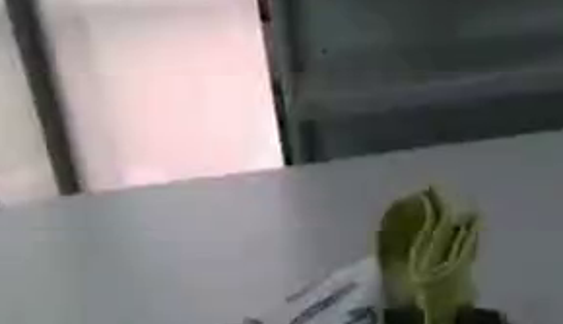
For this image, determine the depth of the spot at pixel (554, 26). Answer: ~1.4 m.
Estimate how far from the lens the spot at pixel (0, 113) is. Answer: ~1.9 m.
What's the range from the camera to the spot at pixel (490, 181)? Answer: ~0.5 m.
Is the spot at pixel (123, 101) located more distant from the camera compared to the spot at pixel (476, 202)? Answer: Yes.
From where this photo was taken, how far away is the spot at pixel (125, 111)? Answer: ~1.8 m.
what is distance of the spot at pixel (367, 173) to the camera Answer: ~0.6 m.
